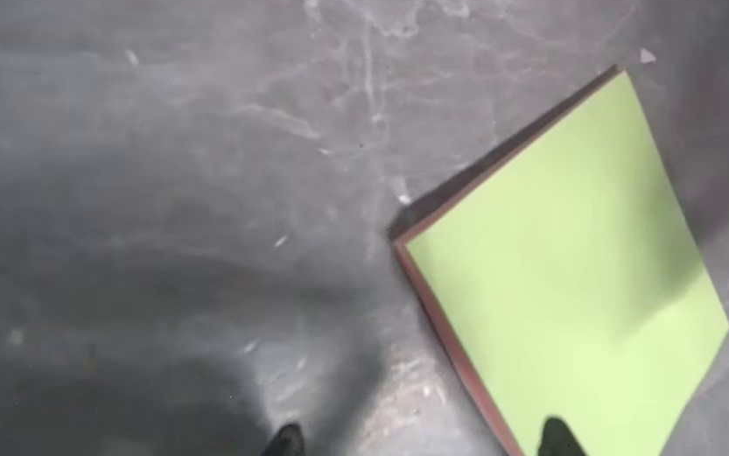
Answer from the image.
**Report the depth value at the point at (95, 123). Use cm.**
Approx. 9.5 centimetres.

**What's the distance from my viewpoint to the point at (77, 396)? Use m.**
Approx. 0.098 metres.

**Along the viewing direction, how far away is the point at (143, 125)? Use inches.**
Approx. 3.8 inches.

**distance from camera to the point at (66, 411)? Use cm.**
Approx. 9.8 centimetres.

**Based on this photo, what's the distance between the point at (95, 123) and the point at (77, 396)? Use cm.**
Approx. 3.8 centimetres.

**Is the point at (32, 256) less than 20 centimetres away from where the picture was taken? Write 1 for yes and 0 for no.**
1

